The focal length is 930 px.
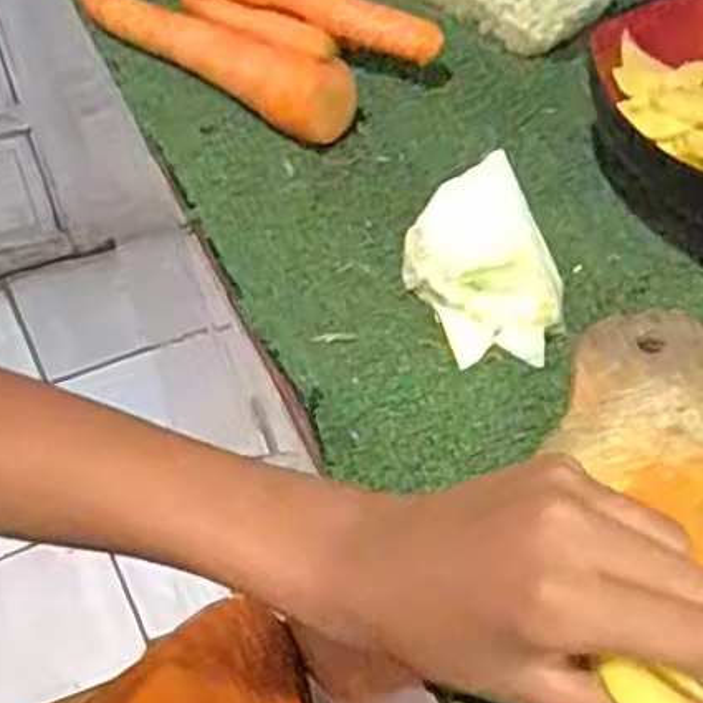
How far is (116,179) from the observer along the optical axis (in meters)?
1.736

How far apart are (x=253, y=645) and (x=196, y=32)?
17.59 inches

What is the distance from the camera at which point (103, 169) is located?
171.8 centimetres

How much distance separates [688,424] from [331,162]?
9.42 inches

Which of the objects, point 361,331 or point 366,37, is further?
point 366,37

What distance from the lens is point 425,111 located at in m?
0.540

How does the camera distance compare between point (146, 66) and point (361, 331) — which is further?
point (146, 66)

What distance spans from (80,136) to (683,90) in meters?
1.340

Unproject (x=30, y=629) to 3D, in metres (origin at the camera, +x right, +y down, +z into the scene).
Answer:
(-0.511, 0.446, 1.457)

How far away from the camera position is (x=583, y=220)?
489 millimetres

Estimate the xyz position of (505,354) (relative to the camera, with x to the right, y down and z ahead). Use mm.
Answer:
(70, 3, 416)

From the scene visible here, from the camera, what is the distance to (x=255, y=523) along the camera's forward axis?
1.078ft

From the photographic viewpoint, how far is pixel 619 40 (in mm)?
494

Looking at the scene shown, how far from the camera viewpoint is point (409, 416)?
0.395 m

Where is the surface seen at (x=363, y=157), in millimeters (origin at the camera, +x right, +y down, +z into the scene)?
(7, -102, 512)

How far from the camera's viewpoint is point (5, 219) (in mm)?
1744

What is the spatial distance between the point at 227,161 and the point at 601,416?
0.247m

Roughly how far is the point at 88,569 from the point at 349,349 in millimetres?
1182

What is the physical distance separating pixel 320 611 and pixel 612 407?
15.3 centimetres

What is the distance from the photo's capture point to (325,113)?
50.8 cm
